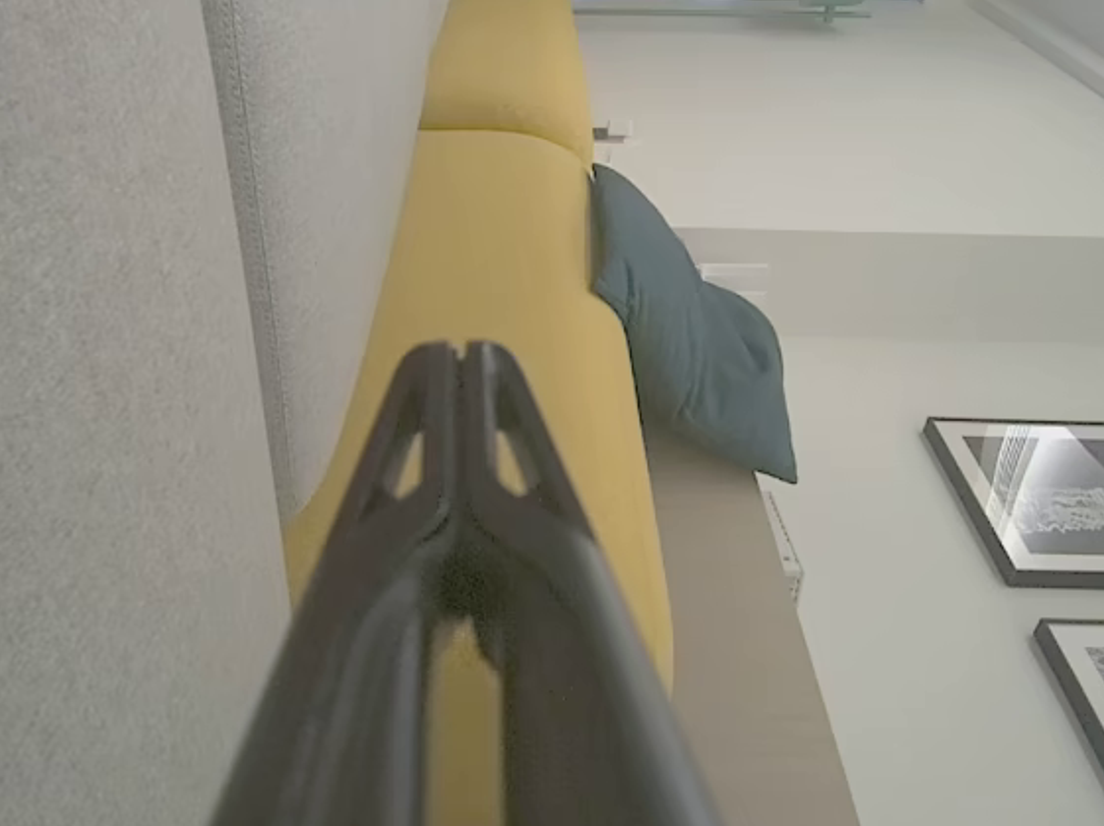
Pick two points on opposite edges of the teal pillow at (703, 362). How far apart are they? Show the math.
Physical span ≈ 45.8 cm
Opposite edges: (638, 192), (744, 467)
Span in pixels = sqrt((744 - 638)^2 + (467 - 192)^2) = 295 px
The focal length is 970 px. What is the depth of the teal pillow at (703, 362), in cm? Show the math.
Distance from the camera = focal length * physical span / span in pixels = 970 * 45.8 / 295 = 150.6 cm
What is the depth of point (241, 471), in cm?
44.5
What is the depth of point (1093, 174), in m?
2.36
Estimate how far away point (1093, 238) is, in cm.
206.2
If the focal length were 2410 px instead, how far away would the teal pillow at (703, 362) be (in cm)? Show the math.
Distance from the camera = focal length * physical span / span in pixels = 2410 * 45.8 / 295 = 374.2 cm
